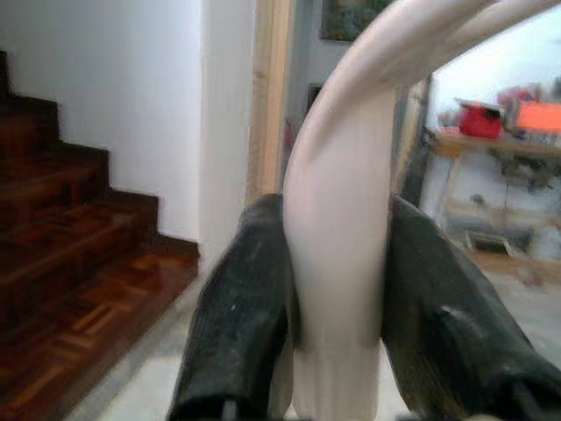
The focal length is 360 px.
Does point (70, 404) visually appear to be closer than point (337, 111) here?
No

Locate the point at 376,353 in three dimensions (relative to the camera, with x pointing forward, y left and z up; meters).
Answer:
(0.079, -0.021, -0.033)

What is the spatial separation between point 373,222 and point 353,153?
0.043ft

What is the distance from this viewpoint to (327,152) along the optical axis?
6.2 cm

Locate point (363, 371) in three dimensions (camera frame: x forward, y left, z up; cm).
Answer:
(7.9, -1.9, -3.7)

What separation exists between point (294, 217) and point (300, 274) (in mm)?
12

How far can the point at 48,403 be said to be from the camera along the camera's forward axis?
0.80 meters

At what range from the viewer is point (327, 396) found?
0.268ft

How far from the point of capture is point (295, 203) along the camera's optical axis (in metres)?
0.07

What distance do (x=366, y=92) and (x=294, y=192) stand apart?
0.84 inches

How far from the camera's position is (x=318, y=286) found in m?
0.07

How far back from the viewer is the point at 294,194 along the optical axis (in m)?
0.07

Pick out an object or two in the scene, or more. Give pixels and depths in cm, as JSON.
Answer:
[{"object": "dustpan handle", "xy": [345, 254], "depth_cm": 6.6}]

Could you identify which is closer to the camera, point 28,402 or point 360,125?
point 360,125

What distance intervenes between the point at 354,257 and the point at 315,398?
4.0 cm

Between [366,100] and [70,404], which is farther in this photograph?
[70,404]

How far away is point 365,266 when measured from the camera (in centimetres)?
6.8

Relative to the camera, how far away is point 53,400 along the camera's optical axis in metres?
0.80
